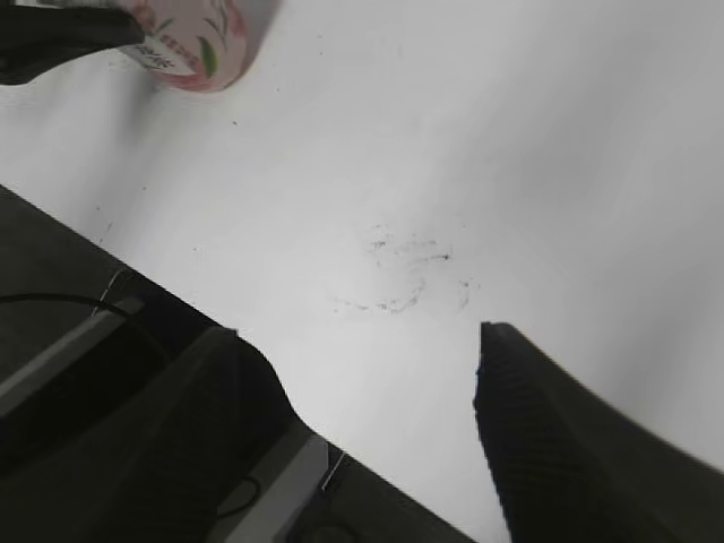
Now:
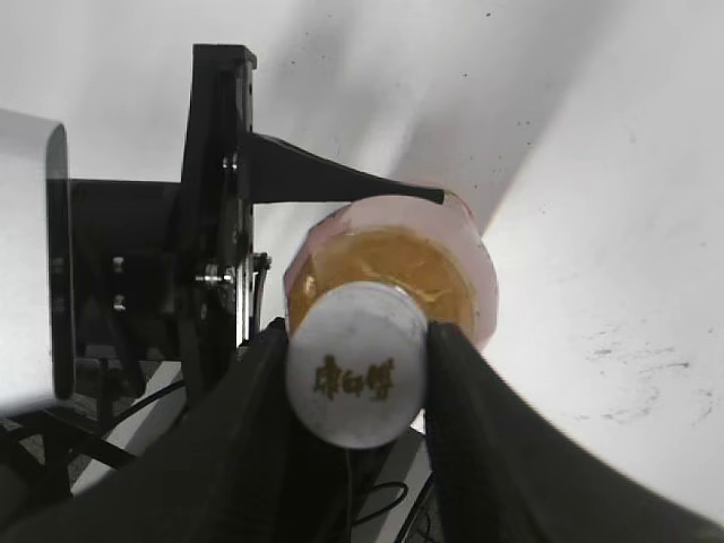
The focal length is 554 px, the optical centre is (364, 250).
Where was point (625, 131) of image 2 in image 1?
[396, 53]
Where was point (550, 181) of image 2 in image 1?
[339, 92]
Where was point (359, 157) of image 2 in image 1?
hidden
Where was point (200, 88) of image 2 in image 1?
out of view
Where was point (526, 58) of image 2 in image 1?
out of view
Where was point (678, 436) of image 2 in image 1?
[440, 325]
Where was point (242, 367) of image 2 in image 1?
on the gripper
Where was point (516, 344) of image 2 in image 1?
[308, 238]
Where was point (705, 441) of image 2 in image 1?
[462, 331]
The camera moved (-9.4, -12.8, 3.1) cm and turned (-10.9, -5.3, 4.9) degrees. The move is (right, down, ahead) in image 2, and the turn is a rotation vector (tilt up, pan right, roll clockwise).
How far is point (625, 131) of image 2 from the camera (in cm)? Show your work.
Match in image 1: (396, 53)
Lens distortion: small
With the camera's turn undone = (396, 53) rotated by (10.9, 5.3, -4.9) degrees = (430, -83)
Disparity in y = -83 - 131 = -214 px
Pixels from centre = -83 - 250 = -333 px
Depth = (focal length · move down - pixels from centre · move ahead) / disparity = (554 · (-12.8) - (-333) · 3.1) / (-214) = (-7091.2 - (-1032.3)) / (-214) = -6058.9 / (-214) = 28.3 cm
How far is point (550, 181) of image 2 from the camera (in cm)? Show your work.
Match in image 1: (339, 92)
Lens distortion: small
With the camera's turn undone = (339, 92) rotated by (10.9, 5.3, -4.9) degrees = (371, -29)
Disparity in y = -29 - 181 = -210 px
Pixels from centre = -29 - 250 = -279 px
Depth = (focal length · move down - pixels from centre · move ahead) / disparity = (554 · (-12.8) - (-279) · 3.1) / (-210) = (-7091.2 - (-864.9)) / (-210) = -6226.3 / (-210) = 29.6 cm
